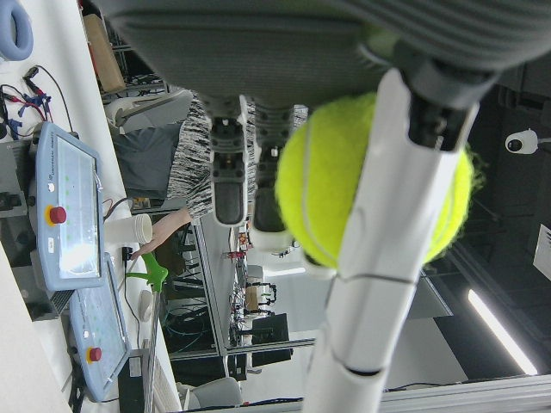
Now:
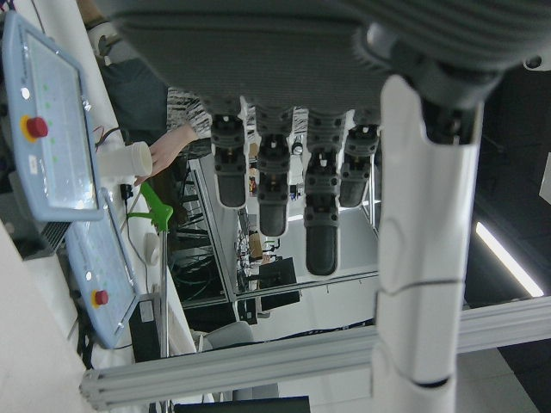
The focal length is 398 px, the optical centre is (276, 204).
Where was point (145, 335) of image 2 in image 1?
[132, 389]
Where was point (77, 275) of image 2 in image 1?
[76, 334]
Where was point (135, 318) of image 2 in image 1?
[124, 373]
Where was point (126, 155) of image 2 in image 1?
[130, 224]
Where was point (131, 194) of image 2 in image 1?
[131, 257]
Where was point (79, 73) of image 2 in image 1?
[96, 160]
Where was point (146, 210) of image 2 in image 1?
[144, 270]
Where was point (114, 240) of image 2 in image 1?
[111, 300]
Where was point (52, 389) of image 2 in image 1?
out of view
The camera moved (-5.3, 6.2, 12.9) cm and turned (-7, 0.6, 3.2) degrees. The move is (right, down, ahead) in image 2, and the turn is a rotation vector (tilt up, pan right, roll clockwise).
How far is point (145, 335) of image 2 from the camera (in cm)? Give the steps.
Same point in image 1: (132, 389)
Lens distortion: small
Corrected for the turn = (132, 389) rotated by (7, -0.6, -3.2) degrees = (143, 341)
Shift in y = 341 - 335 = 6 px, too small to triangulate
Depth ~ 98.7 cm
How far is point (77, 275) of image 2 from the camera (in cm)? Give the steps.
Same point in image 1: (76, 334)
Lens distortion: small
Corrected for the turn = (76, 334) rotated by (7, -0.6, -3.2) degrees = (84, 293)
Shift in y = 293 - 275 = 18 px
Pixels from centre = 293 - 204 = 89 px
Depth = (focal length * move down - pixels from centre * move ahead) / shift = (398 * 6.2 - 89 * 12.9) / 18 = (2467.6 - 1148.1) / 18 = 1319.5 / 18 = 73.3 cm
